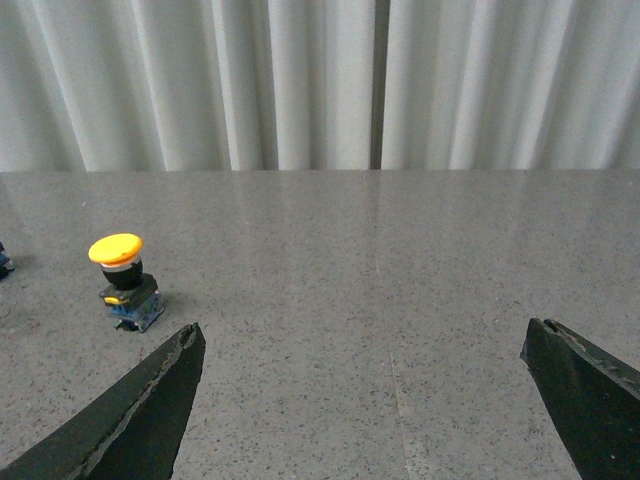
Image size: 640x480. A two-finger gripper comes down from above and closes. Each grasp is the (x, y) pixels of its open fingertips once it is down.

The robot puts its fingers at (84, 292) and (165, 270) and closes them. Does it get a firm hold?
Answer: Yes

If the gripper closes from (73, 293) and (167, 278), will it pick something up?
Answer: Yes

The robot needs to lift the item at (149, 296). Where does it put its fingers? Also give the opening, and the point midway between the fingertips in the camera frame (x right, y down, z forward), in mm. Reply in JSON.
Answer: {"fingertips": [[87, 306], [164, 253]], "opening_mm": 81, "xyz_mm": [-155, 27, 323]}

